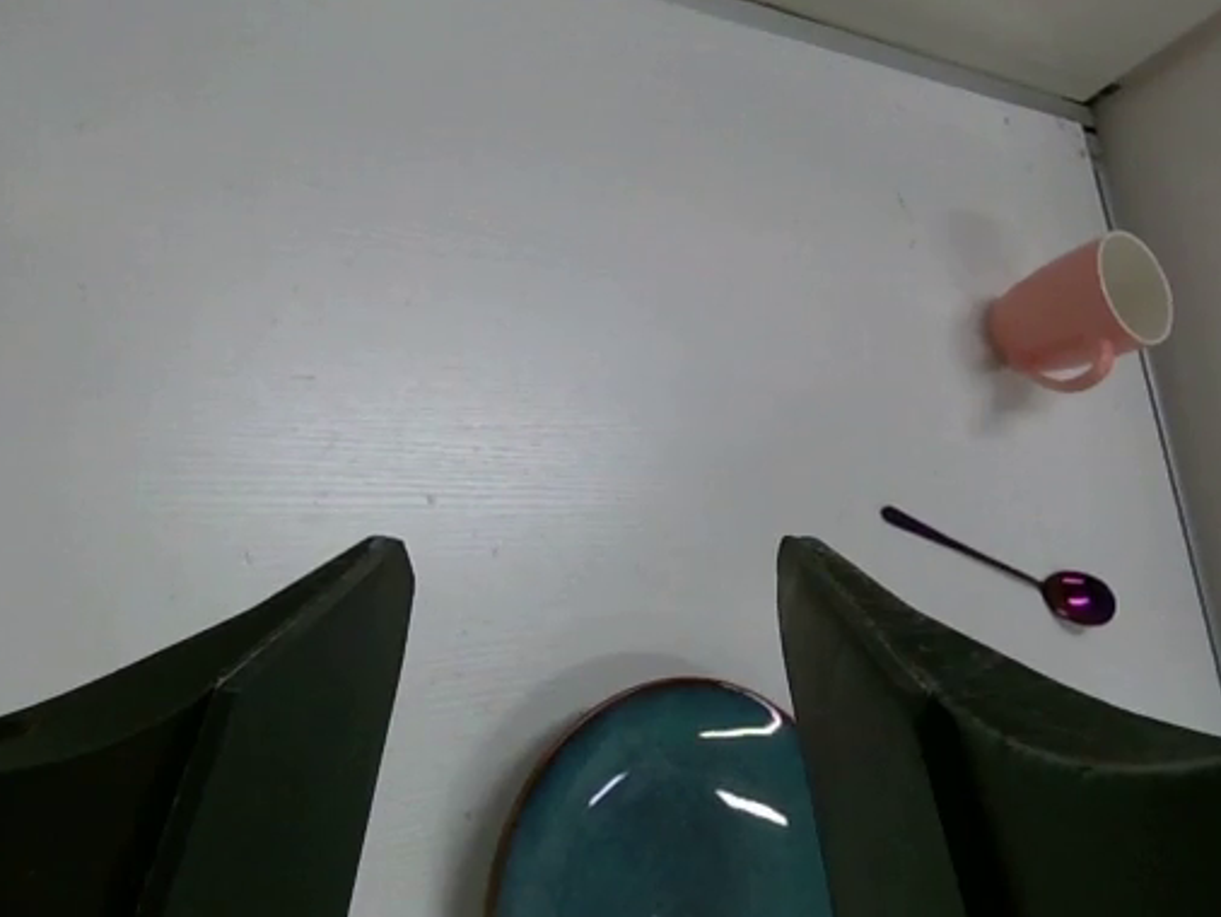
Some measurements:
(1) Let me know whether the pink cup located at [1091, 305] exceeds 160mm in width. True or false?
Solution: False.
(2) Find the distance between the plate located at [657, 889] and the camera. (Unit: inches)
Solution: 17.7in, roughly.
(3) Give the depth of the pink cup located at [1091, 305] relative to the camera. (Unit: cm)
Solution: About 62.4cm from the camera.
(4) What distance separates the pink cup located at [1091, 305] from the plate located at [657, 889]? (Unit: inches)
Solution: ~18.1in
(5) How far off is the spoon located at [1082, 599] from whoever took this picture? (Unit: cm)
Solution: Its depth is about 66.0cm.
